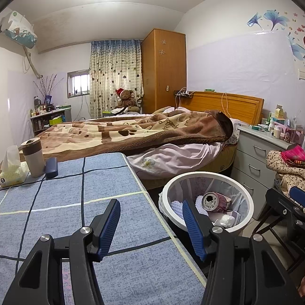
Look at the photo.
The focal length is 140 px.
The spot at pixel <255, 120> has a depth from the camera of forty inches.
The image puts the beige cup @ <33, 156> at a depth of fifteen inches.
Between the white bin @ <241, 191> and the dark blue case @ <51, 167>, the more distant from the lens is the dark blue case.
Of the spot at pixel <45, 93> and the spot at pixel <114, 191>, the shallower in depth is the spot at pixel <114, 191>.
The estimated depth of the red drink can @ <215, 201> from the camera is twelve inches.
When the spot at pixel <219, 228> and the spot at pixel <127, 105> are compared by camera distance, the farther is the spot at pixel <127, 105>.
As for the spot at pixel <89, 72> and the spot at pixel <247, 93>, the farther away is the spot at pixel <89, 72>.
